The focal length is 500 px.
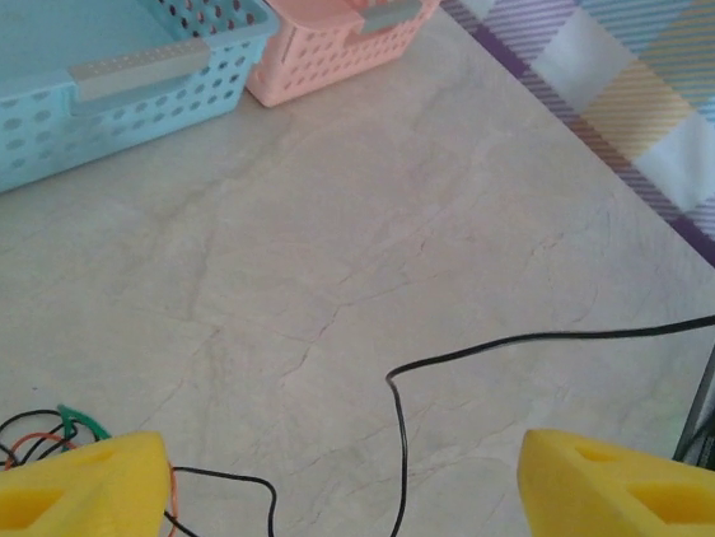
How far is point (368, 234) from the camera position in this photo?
14.64 inches

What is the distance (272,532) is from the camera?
246 mm

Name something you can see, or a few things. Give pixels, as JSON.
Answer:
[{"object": "loose black cable", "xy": [403, 452]}]

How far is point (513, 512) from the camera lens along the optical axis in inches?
12.03

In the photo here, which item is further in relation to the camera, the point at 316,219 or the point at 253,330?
the point at 316,219

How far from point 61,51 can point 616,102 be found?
0.583m

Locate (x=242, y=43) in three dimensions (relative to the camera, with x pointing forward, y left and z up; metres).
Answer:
(0.302, 0.071, 0.137)

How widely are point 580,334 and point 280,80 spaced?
310 mm

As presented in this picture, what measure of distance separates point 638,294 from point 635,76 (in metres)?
0.275

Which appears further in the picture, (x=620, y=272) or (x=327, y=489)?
(x=620, y=272)

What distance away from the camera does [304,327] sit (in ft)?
1.022

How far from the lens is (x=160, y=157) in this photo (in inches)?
13.02

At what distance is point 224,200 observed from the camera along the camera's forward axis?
1.098ft

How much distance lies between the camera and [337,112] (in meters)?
0.428

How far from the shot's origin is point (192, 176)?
0.334 metres

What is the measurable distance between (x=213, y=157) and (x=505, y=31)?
1.563 feet

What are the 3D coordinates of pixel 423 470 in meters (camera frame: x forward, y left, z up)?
(0.296, -0.038, -0.119)

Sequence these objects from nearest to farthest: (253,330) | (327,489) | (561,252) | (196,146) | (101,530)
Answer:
(101,530), (327,489), (253,330), (196,146), (561,252)
